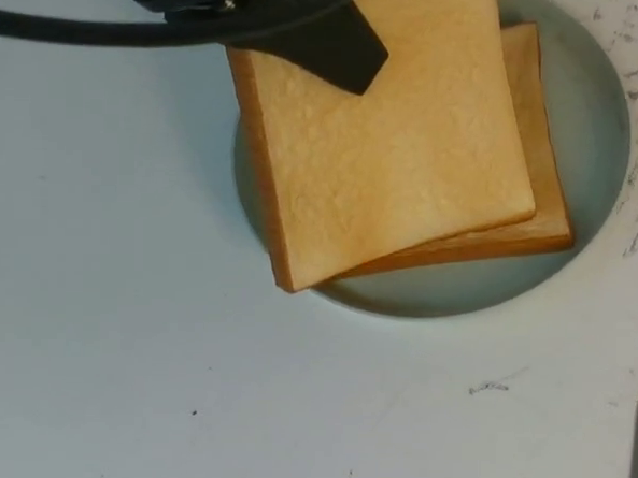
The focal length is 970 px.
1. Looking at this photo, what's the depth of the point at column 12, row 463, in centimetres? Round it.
45
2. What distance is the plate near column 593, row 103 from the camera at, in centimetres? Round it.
47
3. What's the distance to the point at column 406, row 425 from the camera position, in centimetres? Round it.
42
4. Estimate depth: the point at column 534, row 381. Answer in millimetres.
418
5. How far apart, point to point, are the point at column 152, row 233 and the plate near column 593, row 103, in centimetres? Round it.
22
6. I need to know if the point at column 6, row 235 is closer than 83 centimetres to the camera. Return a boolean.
true
